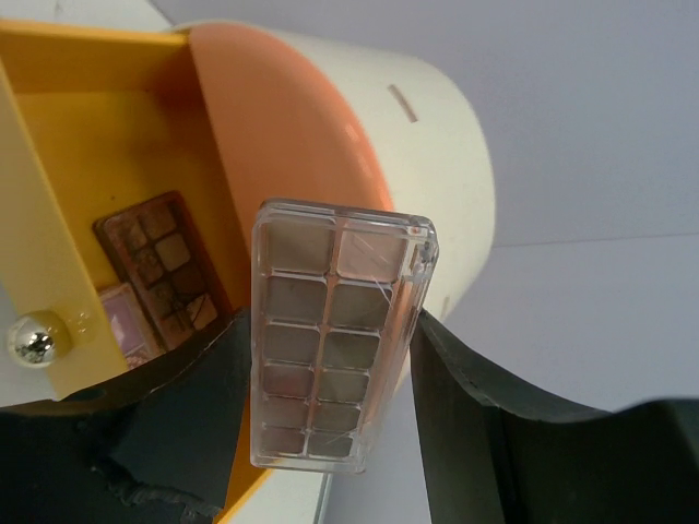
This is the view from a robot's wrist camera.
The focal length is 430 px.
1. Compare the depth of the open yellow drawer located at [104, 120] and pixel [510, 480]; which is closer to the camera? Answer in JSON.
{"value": "pixel [510, 480]"}
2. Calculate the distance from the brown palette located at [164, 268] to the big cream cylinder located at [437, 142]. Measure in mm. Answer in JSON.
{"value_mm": 170}
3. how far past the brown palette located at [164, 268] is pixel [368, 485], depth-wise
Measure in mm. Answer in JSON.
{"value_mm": 305}
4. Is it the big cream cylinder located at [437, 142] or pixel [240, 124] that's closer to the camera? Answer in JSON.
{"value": "pixel [240, 124]"}
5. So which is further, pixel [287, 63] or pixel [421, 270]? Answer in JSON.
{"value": "pixel [287, 63]"}
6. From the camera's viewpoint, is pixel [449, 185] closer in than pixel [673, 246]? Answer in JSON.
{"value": true}
